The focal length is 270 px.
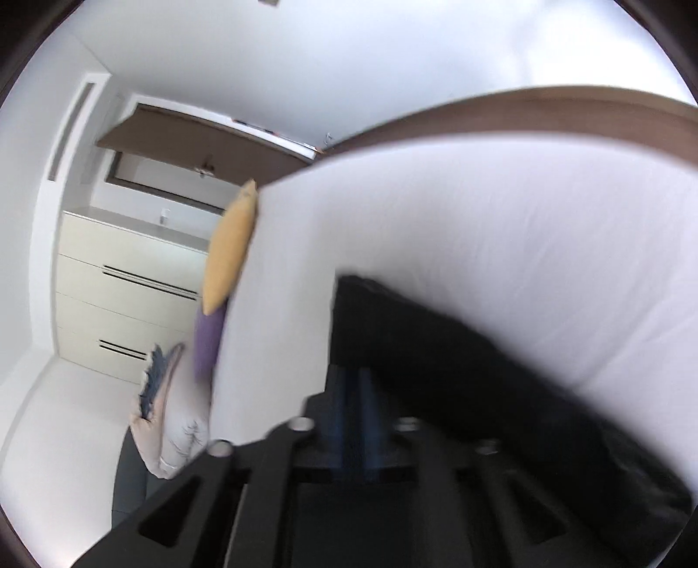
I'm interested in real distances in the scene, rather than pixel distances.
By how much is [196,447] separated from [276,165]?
93.91 inches

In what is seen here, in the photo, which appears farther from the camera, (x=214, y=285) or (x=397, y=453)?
(x=214, y=285)

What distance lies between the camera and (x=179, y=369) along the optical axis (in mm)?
1055

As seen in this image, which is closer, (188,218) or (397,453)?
(397,453)

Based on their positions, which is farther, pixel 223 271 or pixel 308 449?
pixel 223 271

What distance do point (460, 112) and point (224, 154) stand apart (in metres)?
2.091

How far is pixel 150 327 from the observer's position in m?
2.207

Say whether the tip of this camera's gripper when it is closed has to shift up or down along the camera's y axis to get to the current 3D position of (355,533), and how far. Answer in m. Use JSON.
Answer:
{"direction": "down", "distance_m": 0.088}

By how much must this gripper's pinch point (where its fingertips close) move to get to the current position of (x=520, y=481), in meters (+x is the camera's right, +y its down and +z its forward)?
(0.045, 0.012, -0.079)

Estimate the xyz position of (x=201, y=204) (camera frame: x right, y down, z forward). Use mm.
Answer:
(-1548, -1052, 2406)

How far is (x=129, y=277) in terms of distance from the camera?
79.22 inches

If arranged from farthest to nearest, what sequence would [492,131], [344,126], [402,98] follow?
[344,126] > [402,98] > [492,131]

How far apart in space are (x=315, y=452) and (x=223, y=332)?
40.88 inches

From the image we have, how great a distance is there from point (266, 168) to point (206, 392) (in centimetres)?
209.2

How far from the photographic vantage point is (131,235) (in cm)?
192.7

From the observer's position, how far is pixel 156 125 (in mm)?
1664

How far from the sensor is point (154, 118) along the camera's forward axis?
5.348ft

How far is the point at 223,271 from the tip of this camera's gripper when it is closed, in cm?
82.8

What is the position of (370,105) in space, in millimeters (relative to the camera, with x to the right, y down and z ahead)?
(126, -1158, 1260)

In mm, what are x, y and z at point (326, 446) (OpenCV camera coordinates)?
(-7, 43, 74)

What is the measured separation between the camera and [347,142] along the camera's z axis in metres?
1.851

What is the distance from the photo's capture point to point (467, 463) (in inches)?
2.42

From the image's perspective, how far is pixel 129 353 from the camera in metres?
2.129

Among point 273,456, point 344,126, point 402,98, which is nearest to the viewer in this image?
point 273,456

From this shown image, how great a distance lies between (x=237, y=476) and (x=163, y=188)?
3.075 m

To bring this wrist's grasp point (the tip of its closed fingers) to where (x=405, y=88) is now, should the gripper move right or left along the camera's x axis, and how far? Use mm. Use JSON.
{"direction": "right", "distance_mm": 279}
